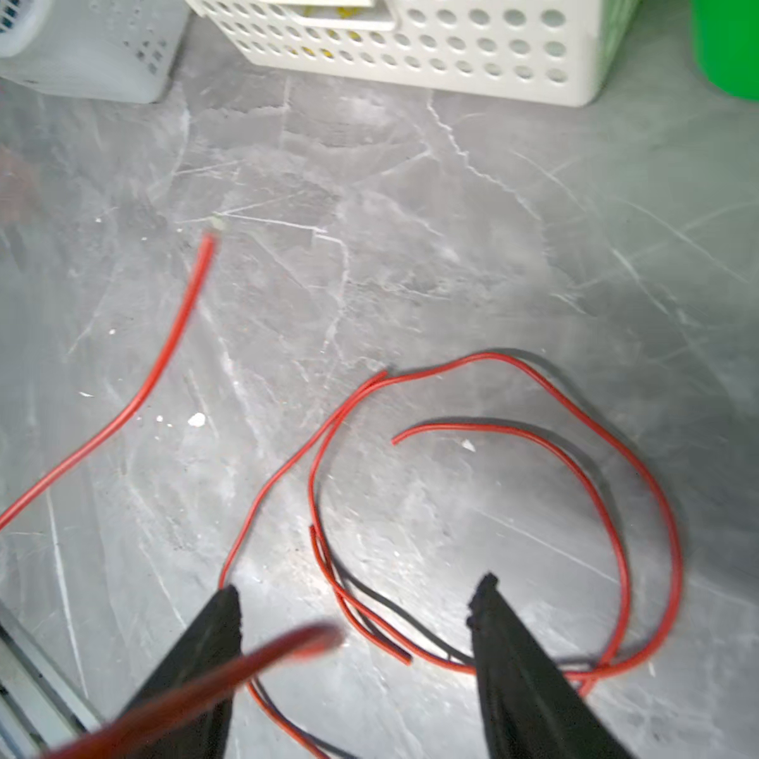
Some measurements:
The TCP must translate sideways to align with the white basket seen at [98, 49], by 17 centimeters left.
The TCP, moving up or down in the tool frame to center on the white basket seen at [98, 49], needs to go 14 centimeters up.
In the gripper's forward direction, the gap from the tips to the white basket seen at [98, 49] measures 28 centimeters.
